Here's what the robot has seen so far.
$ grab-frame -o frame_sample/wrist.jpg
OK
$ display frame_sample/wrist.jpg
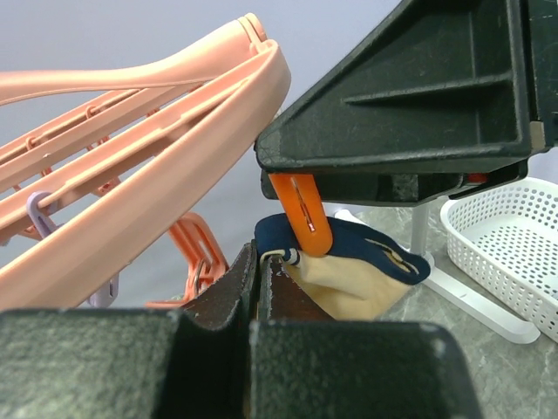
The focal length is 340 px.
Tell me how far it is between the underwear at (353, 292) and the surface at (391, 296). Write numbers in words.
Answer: two centimetres
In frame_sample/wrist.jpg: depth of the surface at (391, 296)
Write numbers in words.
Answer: fifteen centimetres
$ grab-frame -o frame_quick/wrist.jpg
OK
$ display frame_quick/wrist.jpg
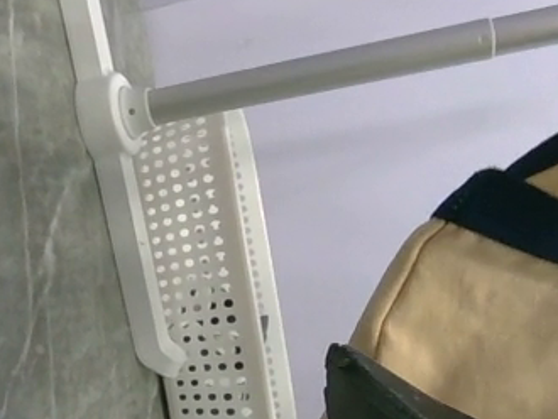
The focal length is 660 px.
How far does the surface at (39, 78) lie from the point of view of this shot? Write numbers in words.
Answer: thirty-seven centimetres
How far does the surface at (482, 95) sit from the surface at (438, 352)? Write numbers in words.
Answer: sixty-two centimetres
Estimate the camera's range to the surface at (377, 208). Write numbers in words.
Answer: seventy-five centimetres
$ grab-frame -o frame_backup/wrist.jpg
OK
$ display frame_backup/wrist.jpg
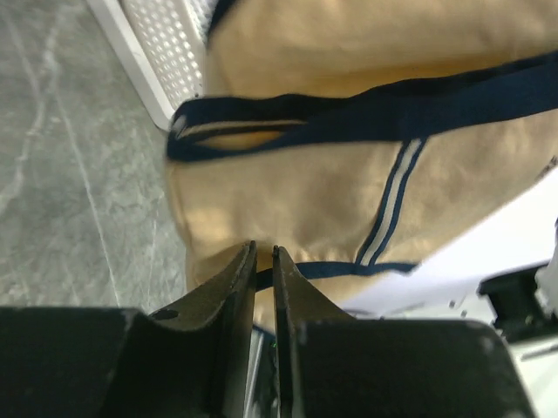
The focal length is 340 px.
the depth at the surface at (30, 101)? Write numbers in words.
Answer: twenty-five centimetres
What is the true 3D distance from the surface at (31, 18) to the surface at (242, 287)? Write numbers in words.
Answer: thirty-one centimetres
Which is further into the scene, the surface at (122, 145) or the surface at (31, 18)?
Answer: the surface at (122, 145)
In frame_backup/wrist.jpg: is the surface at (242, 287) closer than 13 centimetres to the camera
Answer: yes
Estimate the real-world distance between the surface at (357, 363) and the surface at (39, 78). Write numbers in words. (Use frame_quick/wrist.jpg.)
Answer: thirty centimetres
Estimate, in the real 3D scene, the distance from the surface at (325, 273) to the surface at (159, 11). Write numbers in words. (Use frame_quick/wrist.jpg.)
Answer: thirty-five centimetres
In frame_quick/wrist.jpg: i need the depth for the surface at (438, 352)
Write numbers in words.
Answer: eighteen centimetres
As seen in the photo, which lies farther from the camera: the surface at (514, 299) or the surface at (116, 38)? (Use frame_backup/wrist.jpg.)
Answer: the surface at (514, 299)
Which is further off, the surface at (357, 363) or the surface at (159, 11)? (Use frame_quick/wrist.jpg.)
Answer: the surface at (159, 11)
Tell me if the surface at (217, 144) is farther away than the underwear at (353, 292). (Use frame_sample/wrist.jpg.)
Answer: no
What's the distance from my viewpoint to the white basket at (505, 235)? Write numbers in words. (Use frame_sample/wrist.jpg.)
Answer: sixty-two centimetres
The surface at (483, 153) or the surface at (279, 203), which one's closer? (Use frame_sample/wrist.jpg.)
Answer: the surface at (483, 153)
